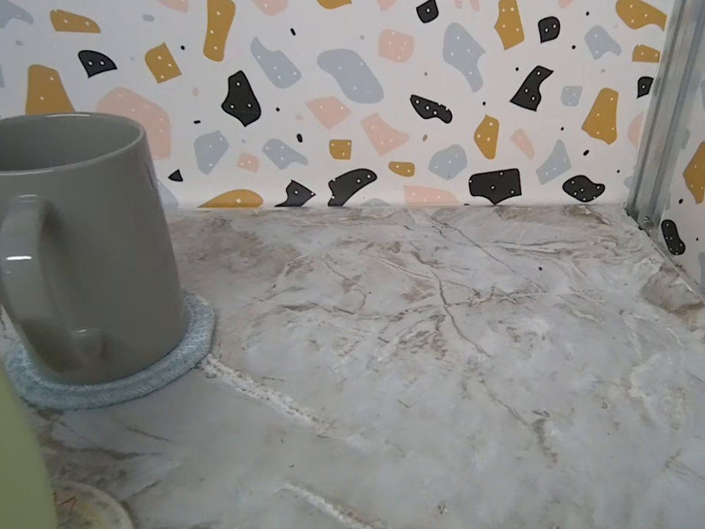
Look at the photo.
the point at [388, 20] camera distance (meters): 0.456
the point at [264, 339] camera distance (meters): 0.343
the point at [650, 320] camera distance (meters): 0.330
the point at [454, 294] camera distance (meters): 0.371
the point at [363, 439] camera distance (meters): 0.272
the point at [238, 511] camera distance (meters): 0.247
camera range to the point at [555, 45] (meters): 0.454
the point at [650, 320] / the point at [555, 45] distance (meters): 0.264
